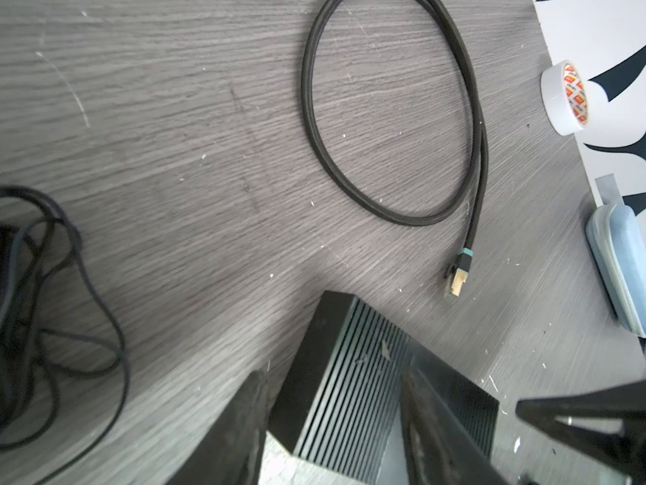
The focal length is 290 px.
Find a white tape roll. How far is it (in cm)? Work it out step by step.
Position in the image: (563, 90)
Edge pixels: (556, 64), (572, 132)
Size in pixels = sqrt((572 - 556)^2 + (132 - 64)^2) = 70 px
Physical size: about 8.8 cm
Depth = focal length * physical size / size in pixels = 290 * 8.8 / 70 = 36.5 cm
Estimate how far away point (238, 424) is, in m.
0.069
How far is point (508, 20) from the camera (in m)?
0.362
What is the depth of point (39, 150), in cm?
10.5
